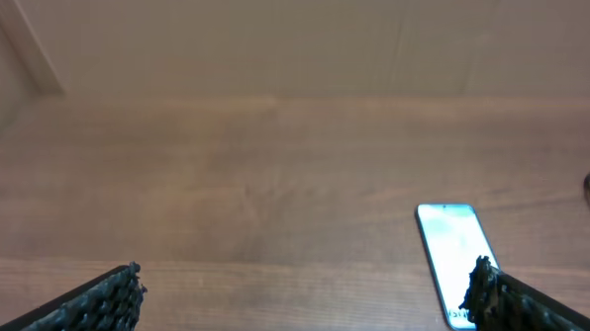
How far back from point [497, 124] is point [141, 85] along the optical axis (centimeters)?
Answer: 8.8
Point [465, 285] vs point [503, 227], which is nearer the lens?
Answer: point [465, 285]
Checking: how far is point [326, 39] from my camera right now (centimeters)?
Answer: 57.8
how about point [561, 264], is it farther than 30 cm from the camera
Answer: Yes
What is the distance between the camera and point [380, 121] (centimeters)?
Answer: 58.2
